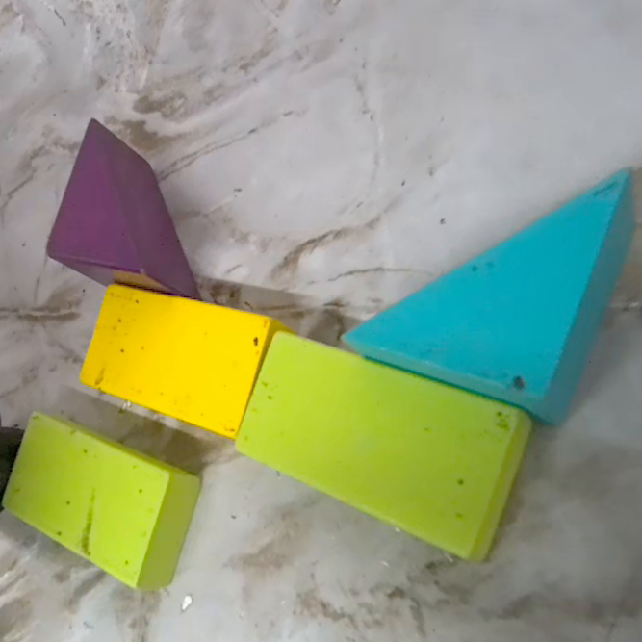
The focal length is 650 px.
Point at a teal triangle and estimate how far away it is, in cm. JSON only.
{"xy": [499, 332], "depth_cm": 11.6}
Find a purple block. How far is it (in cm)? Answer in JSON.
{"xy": [114, 240], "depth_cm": 17.5}
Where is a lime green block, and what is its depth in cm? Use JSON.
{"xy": [402, 445], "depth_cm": 13.6}
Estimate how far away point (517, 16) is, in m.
0.158
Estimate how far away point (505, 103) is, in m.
0.155
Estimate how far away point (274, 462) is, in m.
0.151
